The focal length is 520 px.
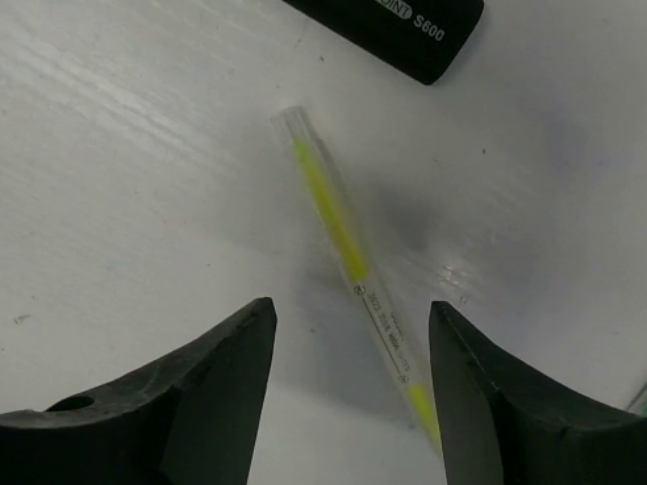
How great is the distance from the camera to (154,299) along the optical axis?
0.177 meters

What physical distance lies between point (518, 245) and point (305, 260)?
6.7 cm

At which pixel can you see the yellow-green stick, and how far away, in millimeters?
(338, 237), 159 millimeters

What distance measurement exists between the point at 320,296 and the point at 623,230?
99 millimetres

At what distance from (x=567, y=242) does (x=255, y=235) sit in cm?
9.7

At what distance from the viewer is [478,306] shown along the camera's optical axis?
0.556 ft

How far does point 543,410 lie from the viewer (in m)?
0.069

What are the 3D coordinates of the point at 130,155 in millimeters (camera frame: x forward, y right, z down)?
(153, -55, -25)

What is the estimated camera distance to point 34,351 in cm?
19.3

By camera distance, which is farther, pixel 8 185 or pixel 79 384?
pixel 79 384

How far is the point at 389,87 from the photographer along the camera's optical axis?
137 mm

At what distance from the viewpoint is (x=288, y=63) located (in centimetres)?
13.6

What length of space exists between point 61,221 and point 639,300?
18.8 centimetres

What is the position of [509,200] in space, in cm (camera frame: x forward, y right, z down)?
(15.0, 5.6, -1.3)

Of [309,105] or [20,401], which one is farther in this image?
[20,401]

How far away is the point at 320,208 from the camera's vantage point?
0.510 ft

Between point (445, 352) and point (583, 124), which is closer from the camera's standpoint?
point (445, 352)

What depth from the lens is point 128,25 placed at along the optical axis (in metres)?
0.135
